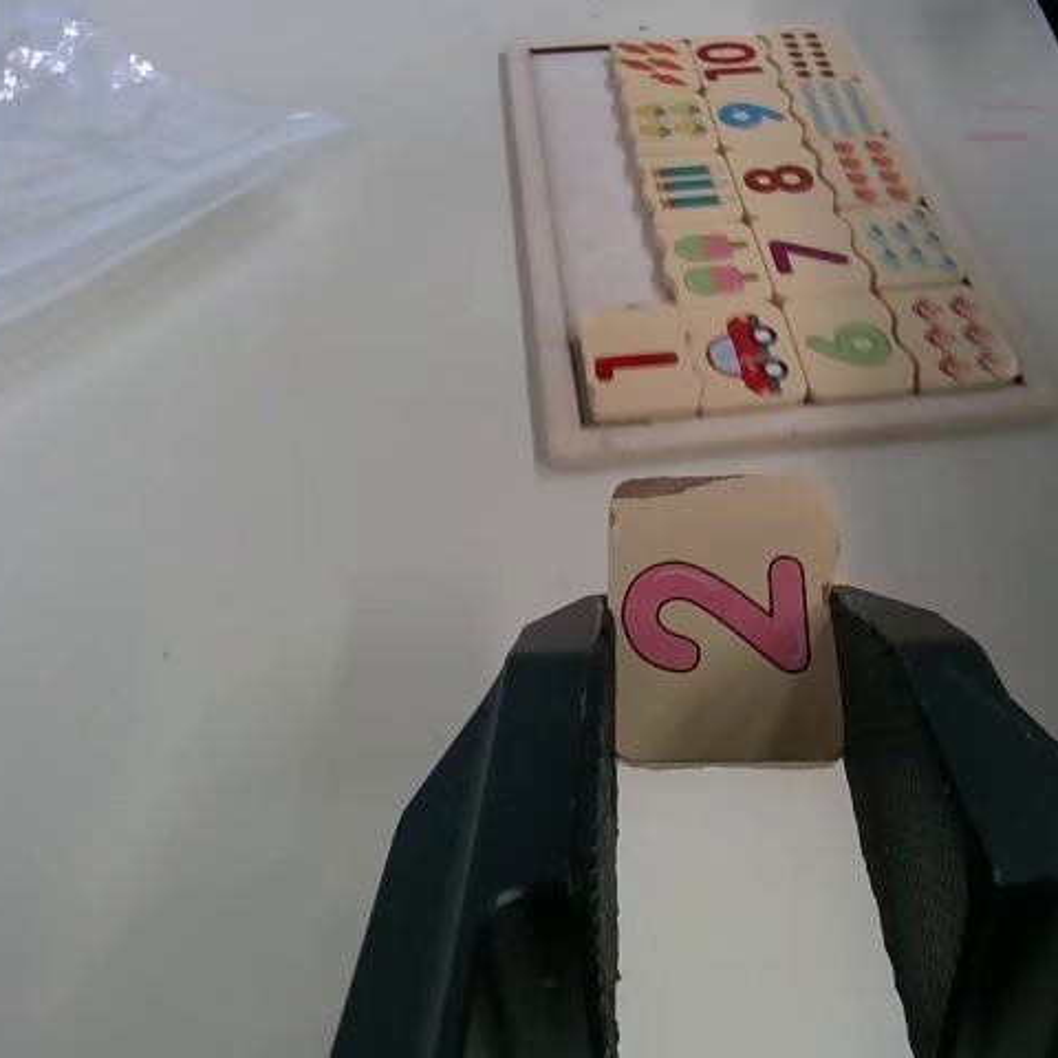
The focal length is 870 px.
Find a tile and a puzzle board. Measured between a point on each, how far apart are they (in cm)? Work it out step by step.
Tile: at (851, 358), depth ~ 22.0 cm
Puzzle board: at (754, 274), depth ~ 23.8 cm
Offset in the image plane ~ 3.4 cm
Depth offset = 23.8 - 22.0 = 1.8 cm
Distance = sqrt(offset in the image plane**2 + depth offset**2) = sqrt(3.4**2 + 1.8**2) = 3.8 cm
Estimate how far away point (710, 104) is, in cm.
28.7
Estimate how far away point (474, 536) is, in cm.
19.1
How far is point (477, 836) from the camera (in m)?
0.063
